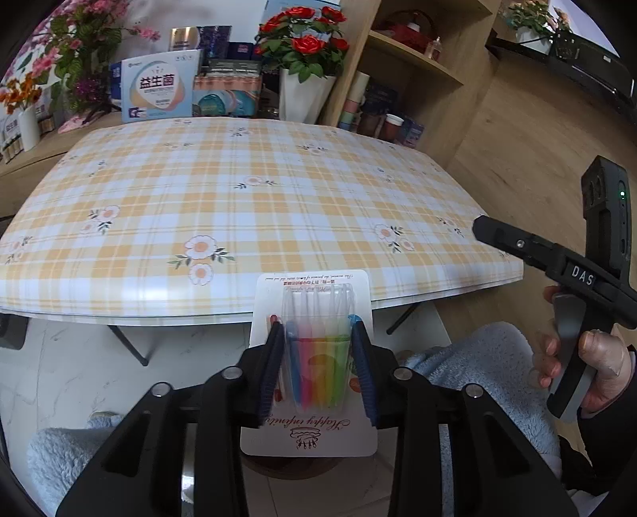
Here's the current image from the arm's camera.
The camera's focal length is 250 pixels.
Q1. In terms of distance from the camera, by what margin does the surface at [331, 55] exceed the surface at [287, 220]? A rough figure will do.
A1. The camera's distance to the surface at [331, 55] is greater than its distance to the surface at [287, 220] by 17 cm.

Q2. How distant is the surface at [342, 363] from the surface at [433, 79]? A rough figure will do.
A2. From the surface at [433, 79] to the surface at [342, 363] it is 110 cm.

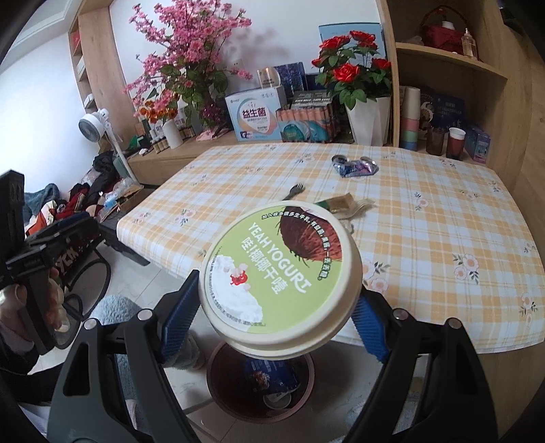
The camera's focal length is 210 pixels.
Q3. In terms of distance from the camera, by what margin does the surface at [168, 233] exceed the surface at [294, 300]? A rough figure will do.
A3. The camera's distance to the surface at [168, 233] is greater than its distance to the surface at [294, 300] by 39 cm.

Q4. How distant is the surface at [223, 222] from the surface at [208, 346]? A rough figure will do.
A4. From the surface at [208, 346] to the surface at [223, 222] it is 57 cm.

